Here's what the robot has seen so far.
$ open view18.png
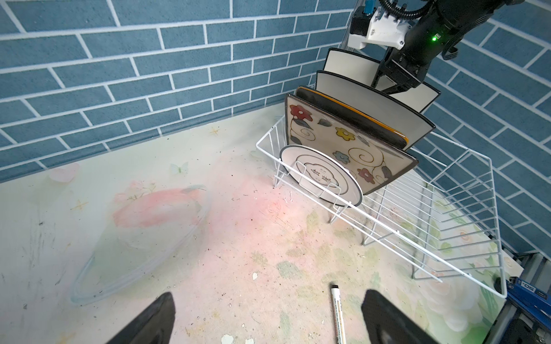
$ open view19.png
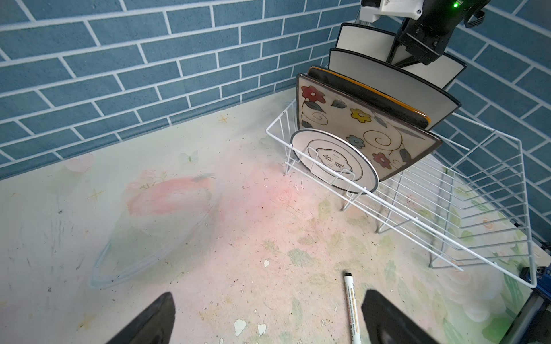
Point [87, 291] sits 313 mm from the camera.
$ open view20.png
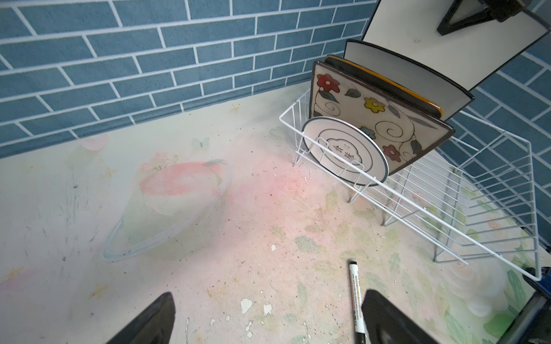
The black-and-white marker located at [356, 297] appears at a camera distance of 329 mm.
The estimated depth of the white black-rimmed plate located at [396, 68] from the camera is 315 mm.
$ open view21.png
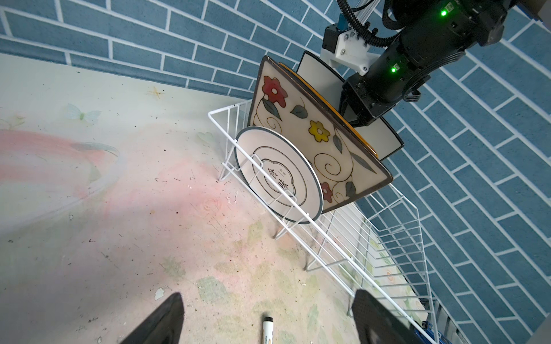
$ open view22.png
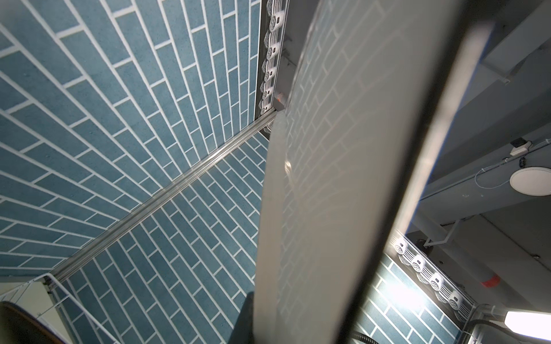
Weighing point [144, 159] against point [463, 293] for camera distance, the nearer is point [144, 159].
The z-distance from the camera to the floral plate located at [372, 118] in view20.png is 326 mm.
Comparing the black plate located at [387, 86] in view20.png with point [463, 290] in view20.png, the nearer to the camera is the black plate located at [387, 86] in view20.png.
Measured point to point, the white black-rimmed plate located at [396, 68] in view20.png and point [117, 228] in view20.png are 547 mm apart.
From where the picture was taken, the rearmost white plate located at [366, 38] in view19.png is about 336 mm away.
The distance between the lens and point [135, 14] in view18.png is 342 mm.
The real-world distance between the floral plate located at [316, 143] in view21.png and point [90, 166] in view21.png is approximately 323 mm.
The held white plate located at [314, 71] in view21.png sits 298 mm from the camera.
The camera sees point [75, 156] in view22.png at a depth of 406 mm.
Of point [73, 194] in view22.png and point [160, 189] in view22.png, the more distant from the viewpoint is point [160, 189] in view22.png.
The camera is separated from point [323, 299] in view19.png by 338 mm.
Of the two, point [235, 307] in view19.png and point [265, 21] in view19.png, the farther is point [265, 21] in view19.png.
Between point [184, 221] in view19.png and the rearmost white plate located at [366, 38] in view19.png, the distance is 458 mm.
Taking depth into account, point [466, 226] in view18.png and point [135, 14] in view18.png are 837 mm apart.
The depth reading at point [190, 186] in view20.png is 410 mm.
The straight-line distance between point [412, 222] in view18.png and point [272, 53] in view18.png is 551 mm.
